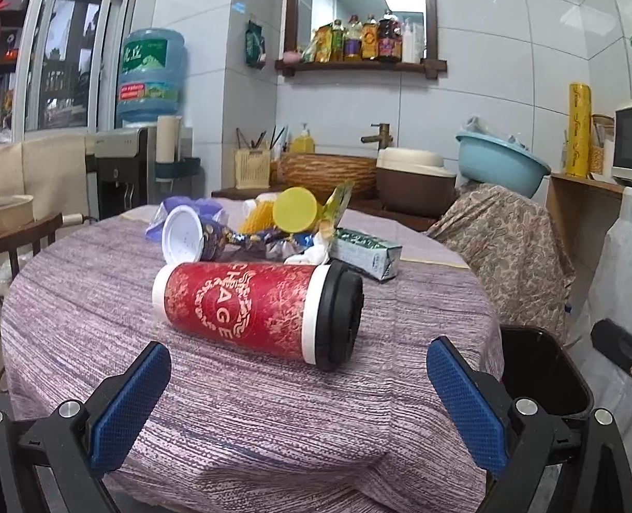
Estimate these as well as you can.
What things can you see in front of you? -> I can see a cup lying on a cloth-covered table with a pile of wrappers and containers behind it, plus a large water bottle, a basin, a mirror and a faucet in the background.
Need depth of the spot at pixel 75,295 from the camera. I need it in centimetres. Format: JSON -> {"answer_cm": 31.7}
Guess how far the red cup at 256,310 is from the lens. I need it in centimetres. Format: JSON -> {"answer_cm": 23.3}
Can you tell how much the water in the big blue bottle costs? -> No, I can't tell its price from this photo.
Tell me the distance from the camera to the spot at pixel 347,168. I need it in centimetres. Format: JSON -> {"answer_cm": 98.0}
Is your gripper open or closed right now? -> My gripper is open, with its two fingers spread wide apart.
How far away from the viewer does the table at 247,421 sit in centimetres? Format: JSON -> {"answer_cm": 19.2}
